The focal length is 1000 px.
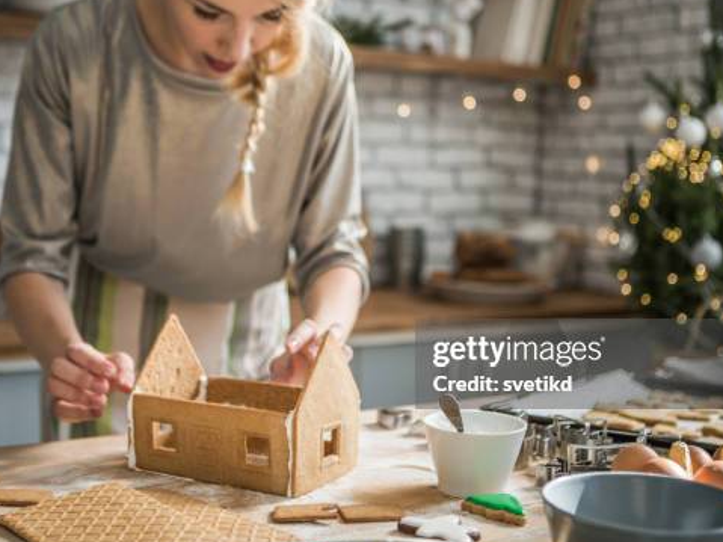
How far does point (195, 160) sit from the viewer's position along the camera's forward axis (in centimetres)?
179

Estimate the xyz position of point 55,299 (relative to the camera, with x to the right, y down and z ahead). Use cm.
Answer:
(-49, 5, 160)

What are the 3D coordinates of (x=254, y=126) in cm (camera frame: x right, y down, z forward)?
(-19, -25, 175)

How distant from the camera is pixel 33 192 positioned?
167cm

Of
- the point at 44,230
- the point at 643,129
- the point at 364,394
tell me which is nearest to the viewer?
the point at 44,230

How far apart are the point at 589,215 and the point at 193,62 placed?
2.49m

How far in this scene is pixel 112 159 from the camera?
5.69 ft

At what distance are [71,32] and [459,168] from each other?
245 centimetres

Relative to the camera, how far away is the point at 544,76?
3785 mm

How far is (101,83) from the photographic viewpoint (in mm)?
1726

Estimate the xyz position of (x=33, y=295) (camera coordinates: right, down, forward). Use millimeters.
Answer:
(-527, 39, 1601)

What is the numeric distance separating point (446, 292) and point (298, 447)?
2.32m

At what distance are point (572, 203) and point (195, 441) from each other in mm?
3028

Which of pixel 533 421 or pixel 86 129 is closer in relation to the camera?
pixel 533 421

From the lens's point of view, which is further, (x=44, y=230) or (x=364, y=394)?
(x=364, y=394)

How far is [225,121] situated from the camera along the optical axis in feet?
5.84

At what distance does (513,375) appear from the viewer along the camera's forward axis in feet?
4.10

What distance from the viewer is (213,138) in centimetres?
178

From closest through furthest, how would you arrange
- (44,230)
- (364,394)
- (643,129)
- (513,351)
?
(513,351)
(44,230)
(364,394)
(643,129)

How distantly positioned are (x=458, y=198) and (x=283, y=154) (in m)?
2.25

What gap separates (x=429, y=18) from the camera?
3.82 meters

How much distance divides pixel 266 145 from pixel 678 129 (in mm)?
1579
